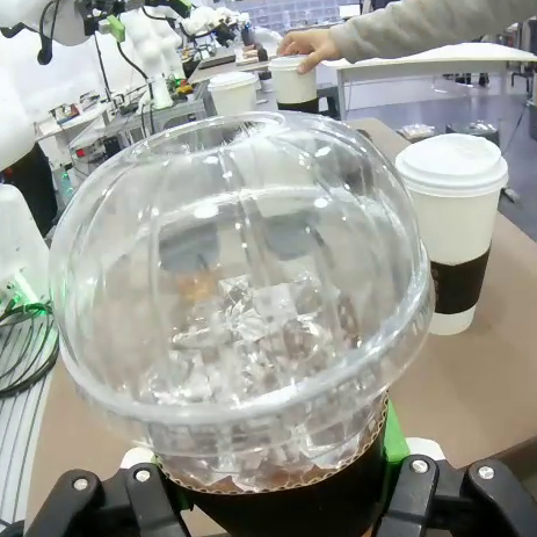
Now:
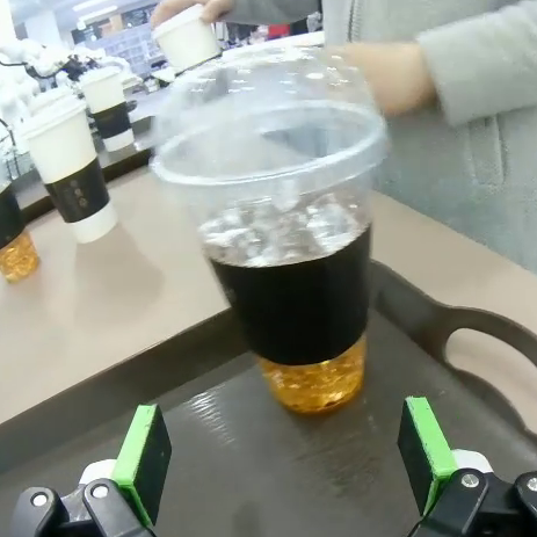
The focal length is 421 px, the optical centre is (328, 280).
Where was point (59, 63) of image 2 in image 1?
[210, 25]
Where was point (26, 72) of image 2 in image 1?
[171, 27]
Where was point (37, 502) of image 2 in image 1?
on the gripper
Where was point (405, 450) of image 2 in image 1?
out of view
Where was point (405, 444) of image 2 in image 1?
out of view
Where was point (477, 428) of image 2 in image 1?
out of view
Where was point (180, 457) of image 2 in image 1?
out of view
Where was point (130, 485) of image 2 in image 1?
on the gripper
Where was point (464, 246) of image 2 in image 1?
out of view
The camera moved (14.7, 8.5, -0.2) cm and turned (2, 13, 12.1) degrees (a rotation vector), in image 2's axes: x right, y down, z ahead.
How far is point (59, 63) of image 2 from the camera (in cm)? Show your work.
In image 1: (210, 25)
Lens distortion: too large to triangulate
Depth: about 185.8 cm
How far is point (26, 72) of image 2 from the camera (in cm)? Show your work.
In image 1: (171, 27)
Lens distortion: too large to triangulate
Depth: about 181.3 cm
